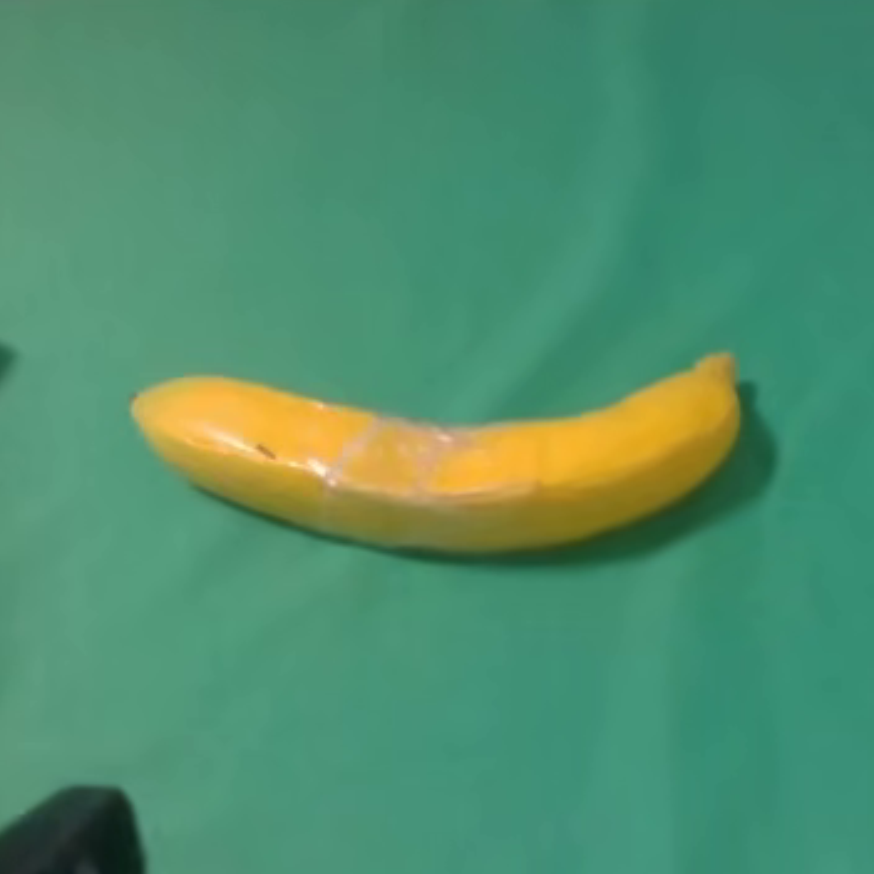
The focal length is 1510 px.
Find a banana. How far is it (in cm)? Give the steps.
Position in the image: (338, 470)
Opposite edges: (182, 472), (730, 447)
Size in pixels = sqrt((730 - 182)^2 + (472 - 447)^2) = 549 px
True size: about 16.6 cm
Distance = focal length * true size / size in pixels = 1510 * 16.6 / 549 = 45.7 cm
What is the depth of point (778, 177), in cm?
56.6
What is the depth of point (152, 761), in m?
0.41
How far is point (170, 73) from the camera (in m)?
0.61
